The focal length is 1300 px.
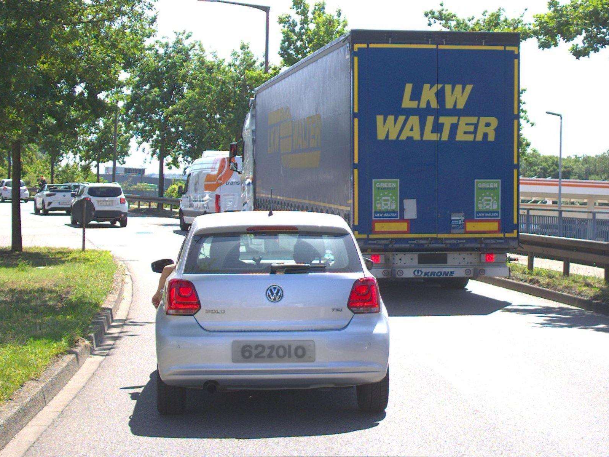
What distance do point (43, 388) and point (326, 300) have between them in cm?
246

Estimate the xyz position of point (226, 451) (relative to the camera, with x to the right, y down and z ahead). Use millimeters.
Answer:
(-480, 1359, 8004)

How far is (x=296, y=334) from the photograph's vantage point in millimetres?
8760

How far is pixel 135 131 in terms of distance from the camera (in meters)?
65.9

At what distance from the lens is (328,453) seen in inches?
316

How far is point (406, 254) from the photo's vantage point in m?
23.0

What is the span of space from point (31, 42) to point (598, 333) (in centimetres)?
869

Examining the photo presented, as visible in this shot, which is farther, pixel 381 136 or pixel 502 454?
pixel 381 136

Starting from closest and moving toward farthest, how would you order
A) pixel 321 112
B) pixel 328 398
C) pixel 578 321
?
pixel 328 398, pixel 578 321, pixel 321 112

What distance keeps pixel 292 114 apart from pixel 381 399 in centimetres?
1880

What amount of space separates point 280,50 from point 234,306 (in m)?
42.3

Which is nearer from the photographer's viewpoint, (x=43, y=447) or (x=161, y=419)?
(x=43, y=447)

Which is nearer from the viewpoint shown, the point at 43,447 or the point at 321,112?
the point at 43,447

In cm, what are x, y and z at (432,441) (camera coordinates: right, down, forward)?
(82, 136, 835)

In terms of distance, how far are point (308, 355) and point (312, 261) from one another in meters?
1.47

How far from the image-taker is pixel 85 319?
48.1 ft

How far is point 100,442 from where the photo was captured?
8340mm

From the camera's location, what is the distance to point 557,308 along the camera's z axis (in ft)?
60.6

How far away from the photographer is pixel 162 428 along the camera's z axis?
29.2ft

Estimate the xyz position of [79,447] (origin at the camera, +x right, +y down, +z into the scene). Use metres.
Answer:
(-1.39, 1.35, 8.11)

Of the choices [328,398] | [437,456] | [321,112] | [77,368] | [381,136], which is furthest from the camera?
[321,112]

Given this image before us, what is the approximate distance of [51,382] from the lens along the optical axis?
33.1 ft

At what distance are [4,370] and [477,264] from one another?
10.4m
